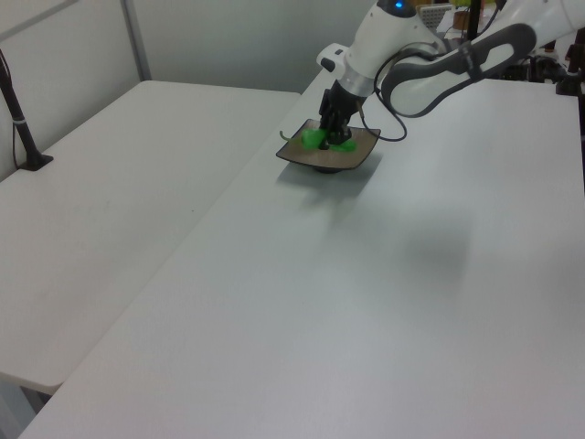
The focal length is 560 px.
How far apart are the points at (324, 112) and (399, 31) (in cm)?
27.5
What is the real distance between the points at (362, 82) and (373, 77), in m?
0.023
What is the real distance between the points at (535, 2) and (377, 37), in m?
0.260
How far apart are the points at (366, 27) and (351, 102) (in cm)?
16.0
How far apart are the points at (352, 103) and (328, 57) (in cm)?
10.3
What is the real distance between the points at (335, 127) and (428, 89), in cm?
28.5
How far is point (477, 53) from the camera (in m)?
0.896
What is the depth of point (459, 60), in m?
0.909
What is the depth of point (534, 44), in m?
0.884
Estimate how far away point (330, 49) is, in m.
1.101
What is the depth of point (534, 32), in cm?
87.3
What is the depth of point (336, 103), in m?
1.129
